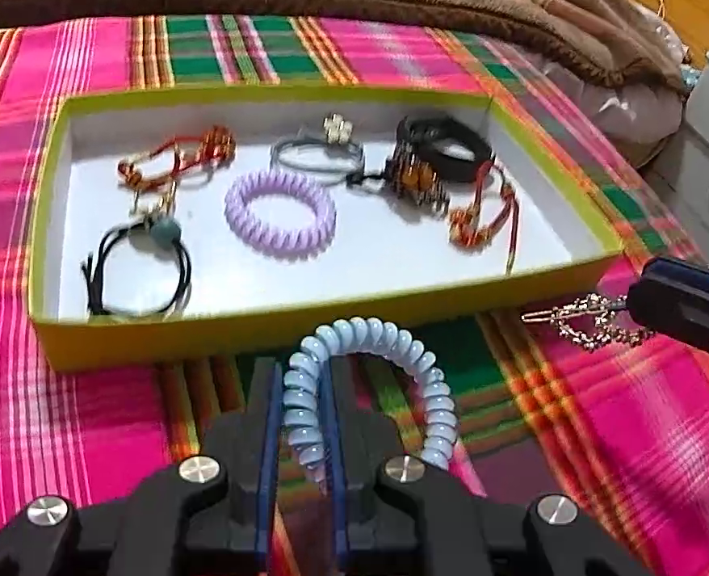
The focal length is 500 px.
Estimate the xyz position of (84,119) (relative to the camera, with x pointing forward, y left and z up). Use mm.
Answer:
(227, 144, 89)

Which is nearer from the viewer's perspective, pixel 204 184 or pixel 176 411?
pixel 176 411

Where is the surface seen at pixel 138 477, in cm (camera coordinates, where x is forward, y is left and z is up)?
(14.8, 7.1, -6.6)

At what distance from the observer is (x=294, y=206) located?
245 millimetres

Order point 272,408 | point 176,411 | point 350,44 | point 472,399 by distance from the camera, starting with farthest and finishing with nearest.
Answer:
1. point 350,44
2. point 472,399
3. point 176,411
4. point 272,408

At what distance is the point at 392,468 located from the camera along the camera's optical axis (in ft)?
0.268

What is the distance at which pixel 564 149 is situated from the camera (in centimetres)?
36.4

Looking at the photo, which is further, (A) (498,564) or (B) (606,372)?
(B) (606,372)

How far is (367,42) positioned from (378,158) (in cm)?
18.1

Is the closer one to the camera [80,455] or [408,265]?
[80,455]

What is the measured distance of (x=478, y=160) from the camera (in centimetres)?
28.6

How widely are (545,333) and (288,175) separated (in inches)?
6.01

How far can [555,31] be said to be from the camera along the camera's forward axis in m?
0.652

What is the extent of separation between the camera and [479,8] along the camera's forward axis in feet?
1.940

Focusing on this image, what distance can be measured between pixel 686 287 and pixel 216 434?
150mm

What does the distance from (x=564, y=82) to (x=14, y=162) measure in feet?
2.443

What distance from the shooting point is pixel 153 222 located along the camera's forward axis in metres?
0.207

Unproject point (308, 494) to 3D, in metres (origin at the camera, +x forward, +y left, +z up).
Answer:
(0.161, 0.015, -0.072)

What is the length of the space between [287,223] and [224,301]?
56mm

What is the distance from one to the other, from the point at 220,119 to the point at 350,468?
231 millimetres

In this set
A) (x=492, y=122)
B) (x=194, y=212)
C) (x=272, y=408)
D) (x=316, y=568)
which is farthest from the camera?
(x=492, y=122)

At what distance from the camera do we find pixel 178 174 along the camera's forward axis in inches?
9.29

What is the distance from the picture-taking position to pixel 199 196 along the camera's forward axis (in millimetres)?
234
